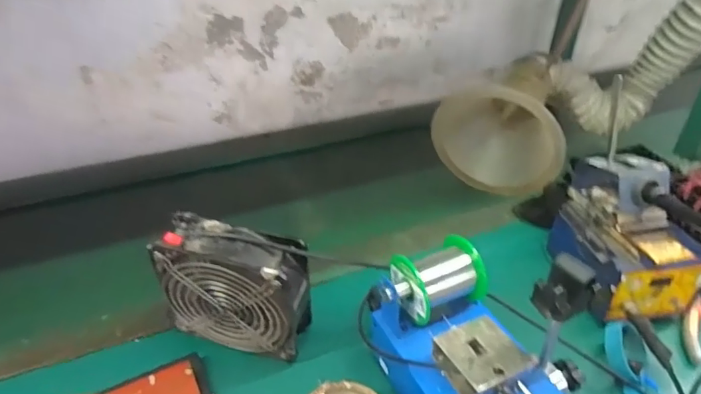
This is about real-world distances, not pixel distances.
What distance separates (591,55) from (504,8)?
0.350 m

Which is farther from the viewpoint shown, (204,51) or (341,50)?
(341,50)

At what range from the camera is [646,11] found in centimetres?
120.7

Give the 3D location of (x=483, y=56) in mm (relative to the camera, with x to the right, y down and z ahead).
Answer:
(304, -321, 1082)

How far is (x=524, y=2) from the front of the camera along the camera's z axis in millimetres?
1041

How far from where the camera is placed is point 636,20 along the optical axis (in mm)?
1220

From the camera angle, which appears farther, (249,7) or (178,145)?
(178,145)

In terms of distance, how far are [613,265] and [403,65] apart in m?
0.636

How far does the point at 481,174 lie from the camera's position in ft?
2.293

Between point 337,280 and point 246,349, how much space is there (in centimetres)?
13.6

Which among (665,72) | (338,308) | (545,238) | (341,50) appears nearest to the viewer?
(338,308)

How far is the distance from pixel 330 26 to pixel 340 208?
1.231 feet

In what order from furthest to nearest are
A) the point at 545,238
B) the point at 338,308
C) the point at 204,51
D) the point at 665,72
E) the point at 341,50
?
the point at 341,50
the point at 204,51
the point at 665,72
the point at 545,238
the point at 338,308

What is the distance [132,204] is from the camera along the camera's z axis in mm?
879

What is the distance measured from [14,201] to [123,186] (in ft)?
0.534

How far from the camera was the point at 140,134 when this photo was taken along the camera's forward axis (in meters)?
0.949

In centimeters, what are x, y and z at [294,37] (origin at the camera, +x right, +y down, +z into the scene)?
(-10.7, -30.3, 90.1)

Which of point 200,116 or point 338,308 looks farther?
point 200,116

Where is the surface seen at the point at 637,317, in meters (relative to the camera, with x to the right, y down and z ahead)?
(0.319, 0.134, 0.527)

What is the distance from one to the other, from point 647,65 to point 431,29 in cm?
42.2

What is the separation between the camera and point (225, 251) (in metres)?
0.453

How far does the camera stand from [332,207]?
789mm

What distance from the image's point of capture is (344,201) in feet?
2.587
